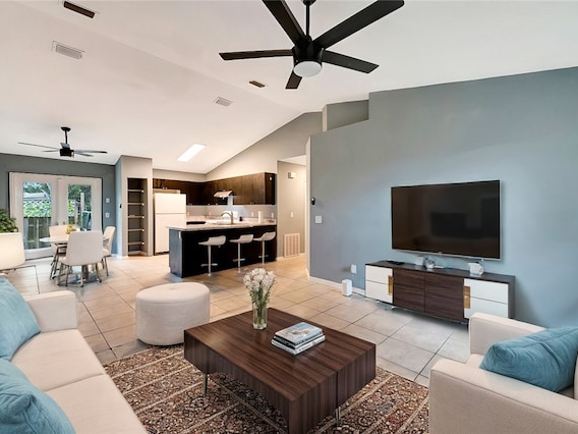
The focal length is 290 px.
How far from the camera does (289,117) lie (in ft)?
22.6

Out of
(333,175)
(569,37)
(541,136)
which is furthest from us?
(333,175)

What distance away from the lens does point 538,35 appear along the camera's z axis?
2693mm

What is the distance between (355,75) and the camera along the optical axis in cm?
399

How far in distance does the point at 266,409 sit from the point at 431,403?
1.06m

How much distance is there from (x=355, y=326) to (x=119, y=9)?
13.8 feet

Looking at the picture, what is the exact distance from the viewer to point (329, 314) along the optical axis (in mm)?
3781

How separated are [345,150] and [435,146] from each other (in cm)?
137

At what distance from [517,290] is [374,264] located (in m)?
1.57

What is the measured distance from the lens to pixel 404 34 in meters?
2.92

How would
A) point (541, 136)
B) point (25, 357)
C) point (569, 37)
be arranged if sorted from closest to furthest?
point (25, 357) < point (569, 37) < point (541, 136)

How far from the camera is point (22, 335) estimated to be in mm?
1776

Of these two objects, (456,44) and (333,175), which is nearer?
(456,44)

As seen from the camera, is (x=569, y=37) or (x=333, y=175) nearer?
(x=569, y=37)

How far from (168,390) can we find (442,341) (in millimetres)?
2635

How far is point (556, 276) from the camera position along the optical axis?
322 cm

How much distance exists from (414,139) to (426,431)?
342cm

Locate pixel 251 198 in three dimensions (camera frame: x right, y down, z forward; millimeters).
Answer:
(-1012, -507, 7785)

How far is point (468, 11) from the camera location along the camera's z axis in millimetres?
2519

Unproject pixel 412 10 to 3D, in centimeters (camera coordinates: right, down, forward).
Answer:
(107, -179, 259)

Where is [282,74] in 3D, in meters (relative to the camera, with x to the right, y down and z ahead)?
(-0.11, -2.10, 4.31)

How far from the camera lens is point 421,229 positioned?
3.96 meters

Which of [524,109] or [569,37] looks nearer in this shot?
[569,37]
